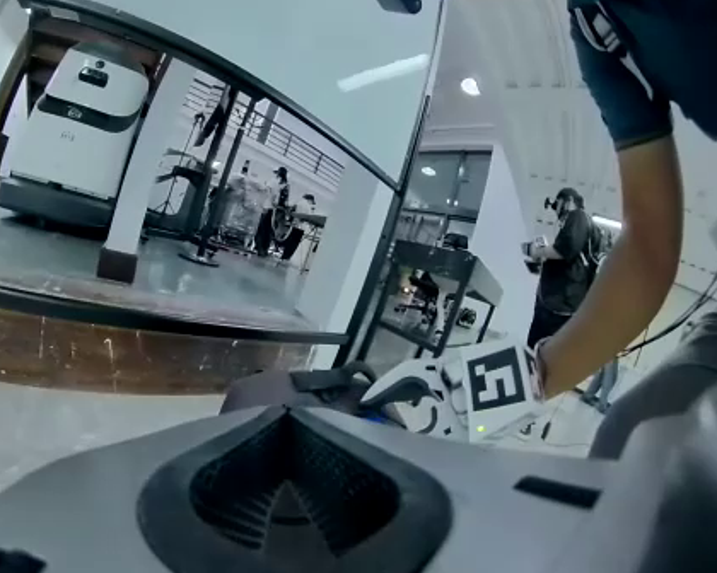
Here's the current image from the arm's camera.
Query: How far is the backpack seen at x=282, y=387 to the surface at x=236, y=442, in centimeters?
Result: 27.1 centimeters
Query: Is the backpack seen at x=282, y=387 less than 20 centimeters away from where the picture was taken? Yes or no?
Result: no
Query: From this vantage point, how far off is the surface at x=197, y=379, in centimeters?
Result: 71.2 centimeters
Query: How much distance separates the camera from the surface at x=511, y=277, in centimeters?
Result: 483.5 centimeters
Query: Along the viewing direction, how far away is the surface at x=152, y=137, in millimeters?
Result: 565 millimeters
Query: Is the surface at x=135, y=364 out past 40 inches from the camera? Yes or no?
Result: no
